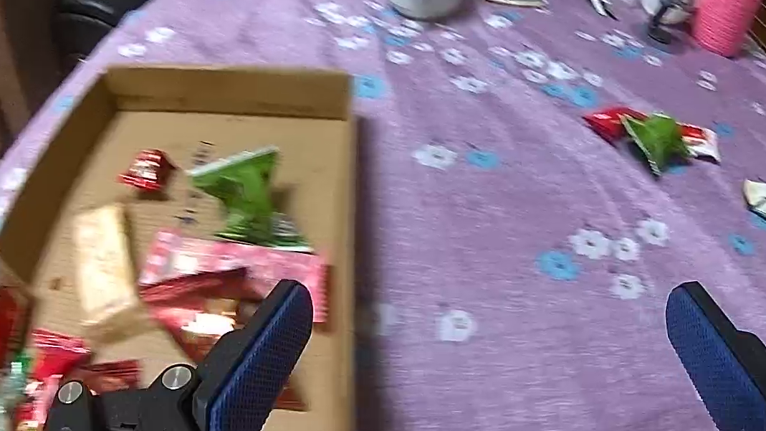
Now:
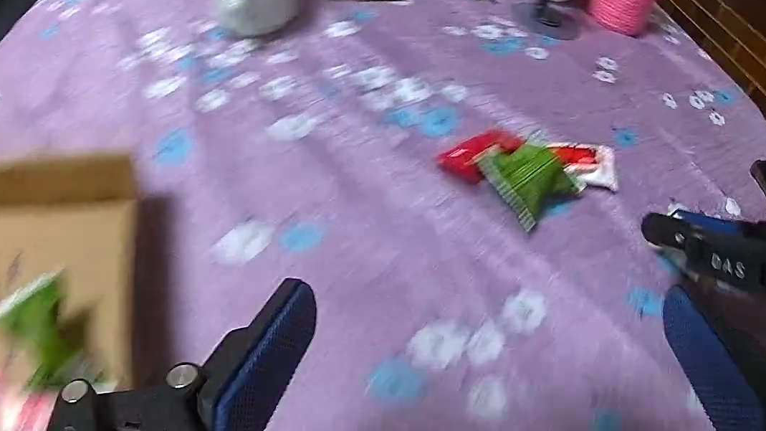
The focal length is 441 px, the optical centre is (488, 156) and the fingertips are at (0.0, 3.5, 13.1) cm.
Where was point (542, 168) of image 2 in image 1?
[665, 132]
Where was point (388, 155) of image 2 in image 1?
[548, 113]
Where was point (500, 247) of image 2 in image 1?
[635, 185]
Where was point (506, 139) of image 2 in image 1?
[635, 113]
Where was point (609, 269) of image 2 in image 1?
[715, 215]
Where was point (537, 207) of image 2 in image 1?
[661, 161]
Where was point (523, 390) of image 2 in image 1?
[653, 286]
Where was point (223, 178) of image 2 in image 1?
[414, 112]
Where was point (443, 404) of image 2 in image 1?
[594, 287]
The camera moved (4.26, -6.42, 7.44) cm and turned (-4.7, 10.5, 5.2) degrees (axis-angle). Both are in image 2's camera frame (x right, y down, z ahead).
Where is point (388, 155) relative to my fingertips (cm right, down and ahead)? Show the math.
In image 1: (548, 113)
Lens distortion: small
Corrected for the turn = (548, 113) rotated by (4.7, -10.5, -5.2) degrees = (461, 75)
Parallax in y = 75 − 155 = -80 px
Pixels from centre = 75 − 156 = -81 px
Depth = (focal length × move down − pixels from centre × move ahead) / parallax = (441 × (-6.42) − (-81) × 7.44) / (-80) = (-2831.22 − (-602.64)) / (-80) = -2228.58 / (-80) = 27.9 cm
Right of the camera ≈ -6.5 cm
Down from the camera ≈ -0.1 cm
Offset = (right, down, depth) − fingertips = (-6.5, -0.1, 27.9) − (0.0, 3.5, 13.1) = (-6.5, -3.6, 14.8) cm
Between the fingers? no
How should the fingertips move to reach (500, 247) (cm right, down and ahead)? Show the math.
In image 1: (635, 185)
Lens distortion: small
Corrected for the turn = (635, 185) rotated by (4.7, -10.5, -5.2) degrees = (550, 139)
Parallax in y = 139 − 247 = -108 px
Pixels from centre = 139 − 156 = -17 px
Depth = (focal length × move down − pixels from centre × move ahead) / parallax = (441 × (-6.42) − (-17) × 7.44) / (-108) = (-2831.22 − (-126.48)) / (-108) = -2704.74 / (-108) = 25.0 cm
Right of the camera = (x − centre x) × depth / focal length = (500 − 488) × 25.0 / 441 = 0.7 cm
Down from the camera = (y − centre y) × depth / focal length = (247 − 156) × 25.0 / 441 = 5.2 cm
Offset = (right, down, depth) − fingertips = (0.7, 5.2, 25.0) − (0.0, 3.5, 13.1) = (0.7, 1.7, 11.9) cm
Between the fingers? no
